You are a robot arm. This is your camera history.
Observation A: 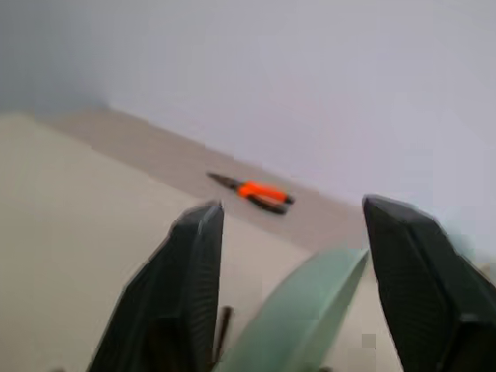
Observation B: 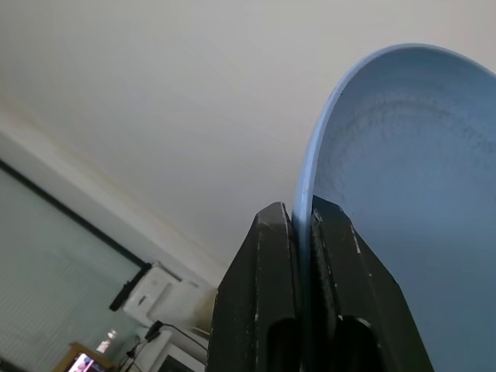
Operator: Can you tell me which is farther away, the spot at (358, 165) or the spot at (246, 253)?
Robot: The spot at (358, 165)
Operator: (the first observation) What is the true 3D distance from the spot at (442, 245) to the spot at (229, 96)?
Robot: 0.628 metres
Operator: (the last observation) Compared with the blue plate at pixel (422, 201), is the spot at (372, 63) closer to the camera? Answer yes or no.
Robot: Yes
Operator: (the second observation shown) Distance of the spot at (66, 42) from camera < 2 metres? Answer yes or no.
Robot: Yes
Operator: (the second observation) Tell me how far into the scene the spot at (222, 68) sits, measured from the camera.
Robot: 0.822 metres
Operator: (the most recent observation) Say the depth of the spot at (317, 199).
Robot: 0.084 metres
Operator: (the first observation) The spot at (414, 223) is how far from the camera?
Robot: 0.073 metres
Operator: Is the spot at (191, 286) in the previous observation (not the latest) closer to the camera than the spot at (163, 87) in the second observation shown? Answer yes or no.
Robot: Yes
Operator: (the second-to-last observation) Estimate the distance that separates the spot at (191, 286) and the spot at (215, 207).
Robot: 0.030 metres
